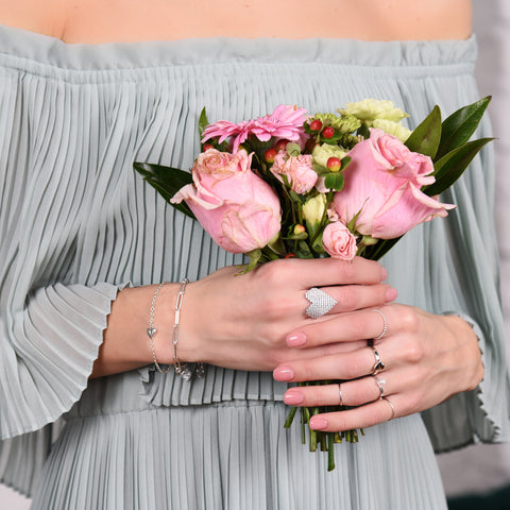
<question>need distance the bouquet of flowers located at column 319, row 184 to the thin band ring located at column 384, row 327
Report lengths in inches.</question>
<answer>approx. 5 inches</answer>
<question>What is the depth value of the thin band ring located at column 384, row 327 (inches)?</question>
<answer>approx. 24 inches</answer>
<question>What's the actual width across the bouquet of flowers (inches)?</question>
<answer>approx. 8 inches</answer>
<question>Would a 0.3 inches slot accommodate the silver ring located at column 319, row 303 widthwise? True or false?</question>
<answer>false</answer>
